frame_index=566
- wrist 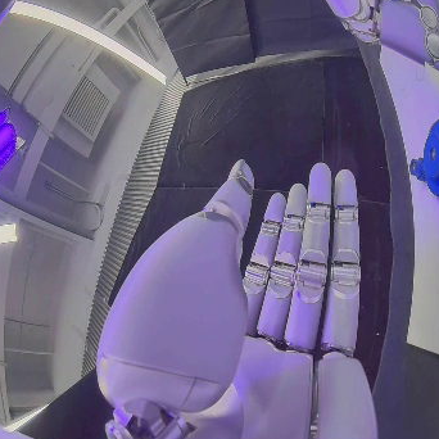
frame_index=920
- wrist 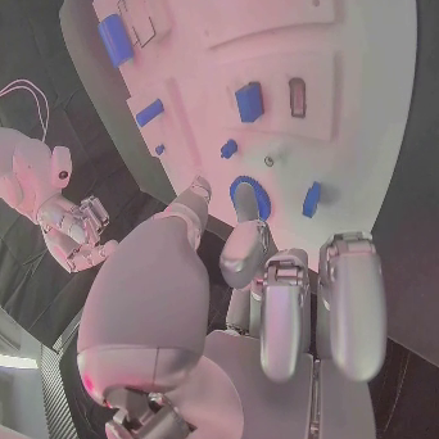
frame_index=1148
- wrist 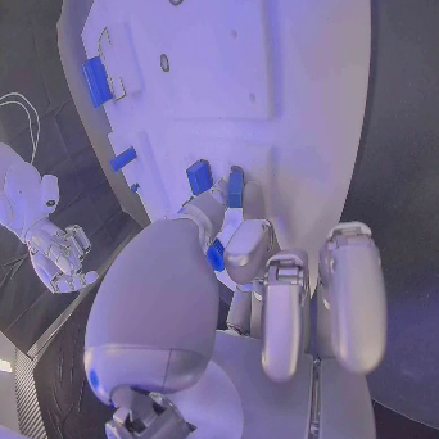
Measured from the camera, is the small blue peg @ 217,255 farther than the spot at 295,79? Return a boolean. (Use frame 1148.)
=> True
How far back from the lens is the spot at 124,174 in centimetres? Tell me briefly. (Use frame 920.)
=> 113.4 centimetres, roughly.
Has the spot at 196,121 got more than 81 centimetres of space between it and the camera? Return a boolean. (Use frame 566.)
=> True
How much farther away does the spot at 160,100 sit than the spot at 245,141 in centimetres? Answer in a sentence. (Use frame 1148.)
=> The gap is 3.4 centimetres.
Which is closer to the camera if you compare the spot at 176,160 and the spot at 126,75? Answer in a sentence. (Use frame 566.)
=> The spot at 176,160 is the nearer one.
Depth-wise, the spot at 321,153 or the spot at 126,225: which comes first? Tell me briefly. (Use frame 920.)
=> Going with the spot at 321,153.
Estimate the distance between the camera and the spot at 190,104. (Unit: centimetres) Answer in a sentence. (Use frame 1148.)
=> The camera is 12.6 centimetres from the spot at 190,104.
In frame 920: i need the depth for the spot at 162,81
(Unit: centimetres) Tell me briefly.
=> About 19.0 centimetres.
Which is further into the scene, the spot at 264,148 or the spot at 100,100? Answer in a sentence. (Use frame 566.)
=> It would be the spot at 100,100.
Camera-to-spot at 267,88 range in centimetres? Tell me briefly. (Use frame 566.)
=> 94.0 centimetres from the camera.
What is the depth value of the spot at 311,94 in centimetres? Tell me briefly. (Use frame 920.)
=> Maybe 10.0 centimetres.
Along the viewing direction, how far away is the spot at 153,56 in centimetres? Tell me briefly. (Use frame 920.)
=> About 18.3 centimetres from the camera.
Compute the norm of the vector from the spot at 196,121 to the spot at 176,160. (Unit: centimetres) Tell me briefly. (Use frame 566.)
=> roughly 26.9 centimetres
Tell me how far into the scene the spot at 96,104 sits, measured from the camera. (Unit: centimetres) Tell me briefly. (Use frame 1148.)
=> Estimated at 20.6 centimetres.
